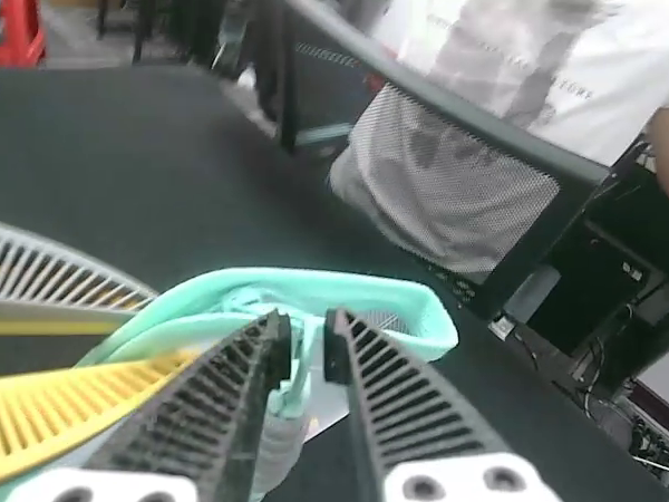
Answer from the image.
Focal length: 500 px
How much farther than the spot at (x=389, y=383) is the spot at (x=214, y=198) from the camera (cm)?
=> 37.6
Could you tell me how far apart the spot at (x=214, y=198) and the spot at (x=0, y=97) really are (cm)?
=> 21.8
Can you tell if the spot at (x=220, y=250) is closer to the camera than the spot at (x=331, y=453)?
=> no
